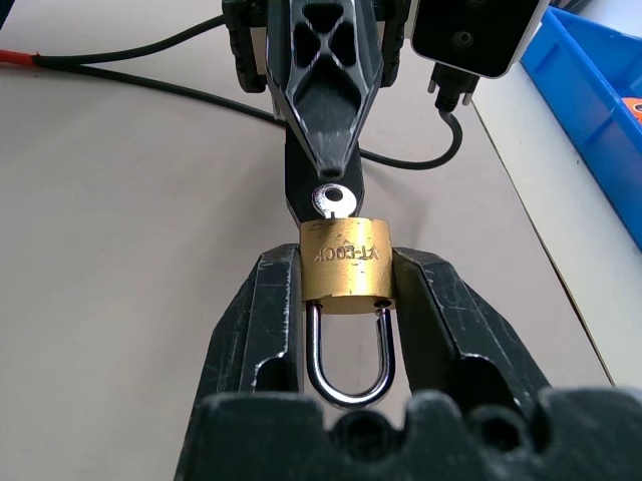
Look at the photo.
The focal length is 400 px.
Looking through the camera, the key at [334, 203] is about 0.115 metres away.
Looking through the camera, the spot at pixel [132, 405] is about 0.159 metres away.
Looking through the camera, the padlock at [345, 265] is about 0.097 metres away.
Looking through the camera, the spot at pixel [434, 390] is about 0.070 metres away.
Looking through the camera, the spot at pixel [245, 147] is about 0.258 metres away.
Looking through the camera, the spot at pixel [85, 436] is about 0.148 metres away.
